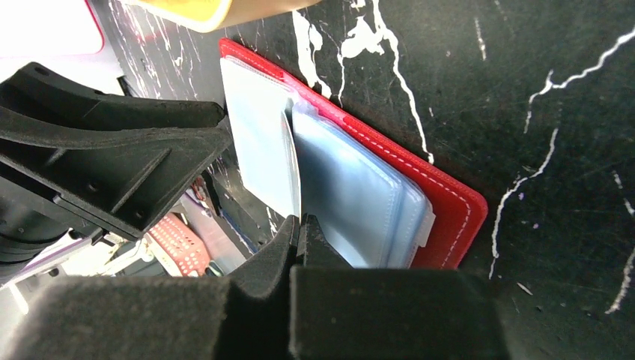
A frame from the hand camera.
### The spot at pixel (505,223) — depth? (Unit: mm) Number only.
90

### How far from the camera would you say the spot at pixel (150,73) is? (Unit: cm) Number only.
38.8

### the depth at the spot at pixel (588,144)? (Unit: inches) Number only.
2.6

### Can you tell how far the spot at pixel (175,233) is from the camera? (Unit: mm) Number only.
823

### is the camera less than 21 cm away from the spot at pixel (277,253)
yes

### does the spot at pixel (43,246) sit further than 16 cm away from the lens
yes

